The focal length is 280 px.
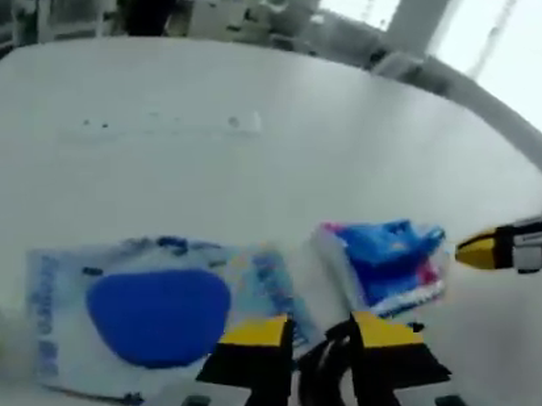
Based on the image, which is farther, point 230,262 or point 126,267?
point 230,262

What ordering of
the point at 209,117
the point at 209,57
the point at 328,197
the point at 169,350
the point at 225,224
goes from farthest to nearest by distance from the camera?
1. the point at 209,57
2. the point at 209,117
3. the point at 328,197
4. the point at 225,224
5. the point at 169,350

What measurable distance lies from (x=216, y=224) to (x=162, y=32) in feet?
8.555

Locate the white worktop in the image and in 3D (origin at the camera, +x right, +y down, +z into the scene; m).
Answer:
[216, 167], at (-0.065, -0.041, 0.325)

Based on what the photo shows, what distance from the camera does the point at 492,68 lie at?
1541 millimetres

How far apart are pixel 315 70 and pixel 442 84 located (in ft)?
6.399

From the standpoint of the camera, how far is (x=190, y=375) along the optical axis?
0.490ft

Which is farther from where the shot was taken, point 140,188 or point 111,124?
point 111,124

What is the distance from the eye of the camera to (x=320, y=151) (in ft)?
1.356

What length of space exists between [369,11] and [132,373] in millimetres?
3807

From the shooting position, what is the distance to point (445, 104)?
1133 millimetres

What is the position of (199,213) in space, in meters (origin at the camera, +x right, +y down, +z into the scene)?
(-0.070, 0.010, 0.267)

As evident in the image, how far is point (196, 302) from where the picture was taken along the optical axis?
0.189 meters

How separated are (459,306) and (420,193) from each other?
0.680 feet

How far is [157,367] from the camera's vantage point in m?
0.148

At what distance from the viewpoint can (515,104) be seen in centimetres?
142.4

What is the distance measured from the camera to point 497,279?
11.36 inches

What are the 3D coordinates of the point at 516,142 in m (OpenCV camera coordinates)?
(1.804, -0.461, 1.451)
